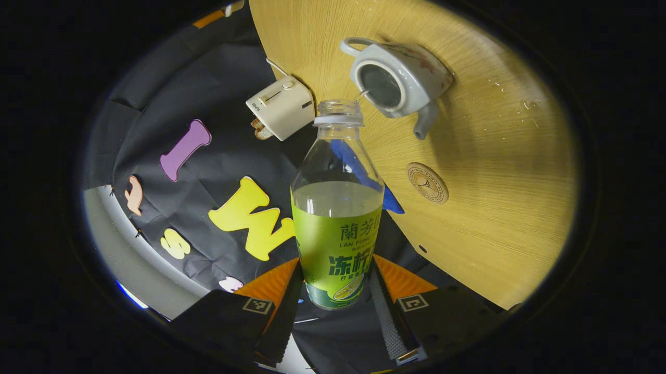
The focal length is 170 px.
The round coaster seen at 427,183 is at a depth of 28.5 centimetres.
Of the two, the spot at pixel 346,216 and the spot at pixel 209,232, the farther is the spot at pixel 209,232.
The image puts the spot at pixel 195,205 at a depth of 54.2 centimetres.
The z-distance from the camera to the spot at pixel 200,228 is 57.0 centimetres.
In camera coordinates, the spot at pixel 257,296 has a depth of 7.1 centimetres.
